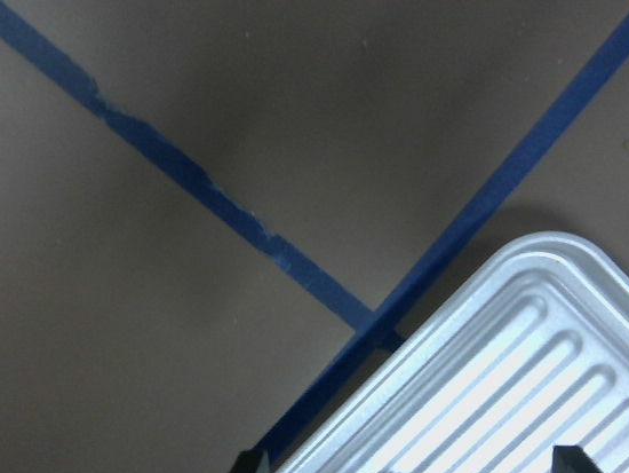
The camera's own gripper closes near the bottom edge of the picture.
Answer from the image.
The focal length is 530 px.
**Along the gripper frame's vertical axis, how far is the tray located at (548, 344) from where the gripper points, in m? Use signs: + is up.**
0.028

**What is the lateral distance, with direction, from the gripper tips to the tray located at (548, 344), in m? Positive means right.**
0.057

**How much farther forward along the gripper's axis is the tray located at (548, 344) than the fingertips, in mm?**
46

